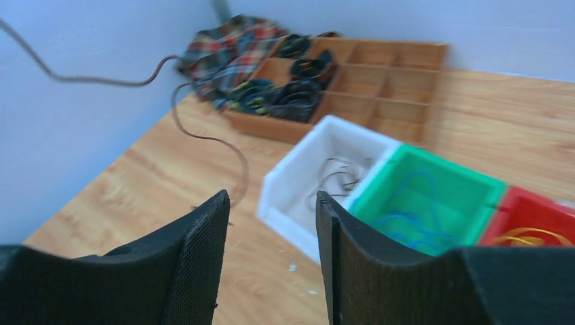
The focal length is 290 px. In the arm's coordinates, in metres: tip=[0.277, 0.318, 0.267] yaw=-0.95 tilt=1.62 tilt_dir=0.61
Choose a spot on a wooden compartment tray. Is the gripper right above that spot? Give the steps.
Wooden compartment tray: pixel (380, 94)
Spot straight below the gripper: below the picture
Error right in the picture ≈ 0.127 m
Error up in the picture ≈ 0.344 m
Picture right, in the arm's axes = (cos(yaw), sin(yaw)) = (cos(-0.95), sin(-0.95)) = (0.582, -0.813)
Picture up, in the arm's axes = (-sin(yaw), cos(yaw)) = (0.813, 0.582)
Move = error right × picture right + error up × picture up = 0.127 × (0.582, -0.813) + 0.344 × (0.813, 0.582) = (0.354, 0.097) m
New position = tip + move = (0.277, 0.318) + (0.354, 0.097) = (0.631, 0.415) m
Distance to move = √(0.354² + 0.097²) = 0.367 m
Lined up (within 0.02 m)? 0.367 ≥ 0.02, so no
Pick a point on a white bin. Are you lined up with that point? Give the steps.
White bin: pixel (338, 139)
Spot straight below the gripper: below the picture
Error right in the picture ≈ 0.043 m
Error up in the picture ≈ 0.244 m
Picture right, in the arm's axes = (cos(yaw), sin(yaw)) = (cos(-0.95), sin(-0.95)) = (0.582, -0.813)
Picture up, in the arm's axes = (-sin(yaw), cos(yaw)) = (0.813, 0.582)
Move = error right × picture right + error up × picture up = 0.043 × (0.582, -0.813) + 0.244 × (0.813, 0.582) = (0.223, 0.107) m
New position = tip + move = (0.277, 0.318) + (0.223, 0.107) = (0.500, 0.425) m
Distance to move = √(0.223² + 0.107²) = 0.247 m
Lined up (within 0.02 m)? 0.247 ≥ 0.02, so no
